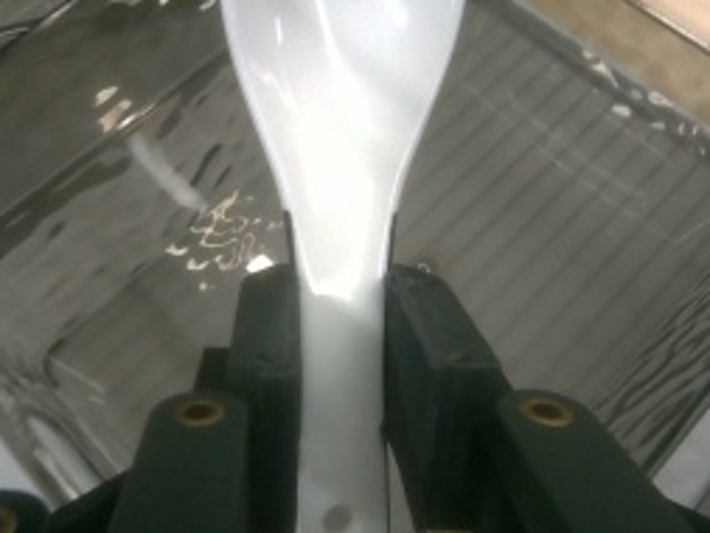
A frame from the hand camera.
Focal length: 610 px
> Find the distance between the white ceramic spoon at pixel [343, 74] and the spot at [234, 242]. Tell me briefly.
Roughly 0.151 m in a straight line.
> Find the distance between the spot at [697, 110] and the spot at [340, 276]. Tell me briefly.
Roughly 0.233 m in a straight line.
> Find the distance between the spot at [155, 354] and the spot at [528, 413]. Tell me briefly.
Roughly 0.171 m in a straight line.
> Find the distance between the spot at [419, 65] and the spot at [528, 51]. Tell me briefly.
Roughly 0.206 m in a straight line.
> What's the camera depth reading for the white ceramic spoon at pixel [343, 74]? Tell me briefly.
0.089 m, roughly.
